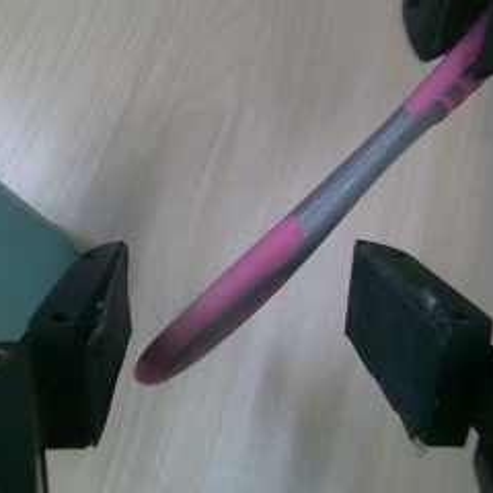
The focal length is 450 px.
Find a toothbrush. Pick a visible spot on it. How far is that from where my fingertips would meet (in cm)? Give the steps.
Where the fingertips would meet: pixel (235, 276), depth ≈ 11.4 cm
Toothbrush: pixel (259, 272), depth ≈ 9.2 cm
Forward = object depth − fingertip depth = 9.2 − 11.4 = -2.2 cm
Right of the fingertips ≈ 0.3 cm
Down from the fingertips ≈ -0.2 cm
Distance = √(forward² + right² + down²) = √((-2.2)² + 0.3² + (-0.2)²) = 2.2 cm
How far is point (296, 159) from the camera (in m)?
0.191
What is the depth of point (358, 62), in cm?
19.8
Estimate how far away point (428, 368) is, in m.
0.073
